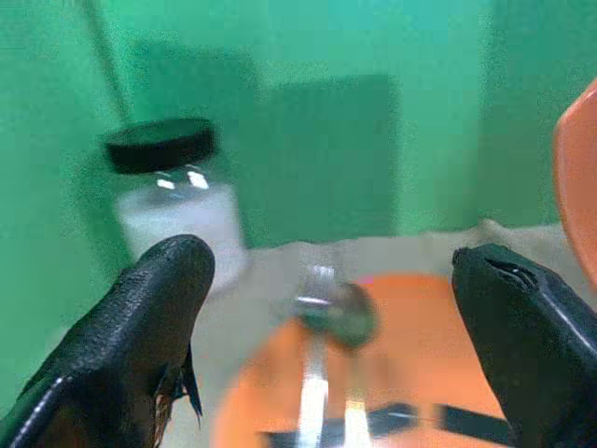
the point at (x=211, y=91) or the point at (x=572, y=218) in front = point at (x=572, y=218)
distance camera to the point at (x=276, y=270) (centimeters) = 43.6
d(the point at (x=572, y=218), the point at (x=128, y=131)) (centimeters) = 37.4
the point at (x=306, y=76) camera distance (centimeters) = 38.3
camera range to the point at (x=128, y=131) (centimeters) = 38.1
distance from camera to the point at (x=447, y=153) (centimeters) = 41.0
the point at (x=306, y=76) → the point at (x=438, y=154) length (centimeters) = 16.4
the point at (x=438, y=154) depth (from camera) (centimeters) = 41.1
